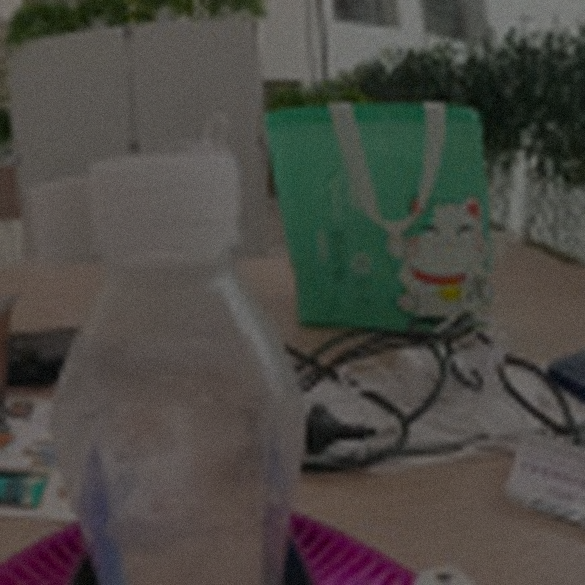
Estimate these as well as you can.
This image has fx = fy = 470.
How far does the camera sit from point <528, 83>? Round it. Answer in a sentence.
That's 266 centimeters.
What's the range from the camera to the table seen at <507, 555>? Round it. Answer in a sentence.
Its depth is about 23 centimeters.
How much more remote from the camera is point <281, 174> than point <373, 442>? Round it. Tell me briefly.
Just about 20 centimeters.
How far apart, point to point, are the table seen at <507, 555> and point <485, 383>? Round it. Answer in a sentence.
My estimate is 20 centimeters.
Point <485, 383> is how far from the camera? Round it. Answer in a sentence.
Its depth is about 41 centimeters.
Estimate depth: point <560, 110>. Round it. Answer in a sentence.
It's 240 centimeters away.
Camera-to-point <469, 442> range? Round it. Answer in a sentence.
The camera is 34 centimeters from point <469, 442>.
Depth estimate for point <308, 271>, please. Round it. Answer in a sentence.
It's 55 centimeters away.
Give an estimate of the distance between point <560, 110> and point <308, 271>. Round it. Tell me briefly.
roughly 278 centimeters
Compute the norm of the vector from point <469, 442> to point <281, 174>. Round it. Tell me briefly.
Somewhere around 35 centimeters.
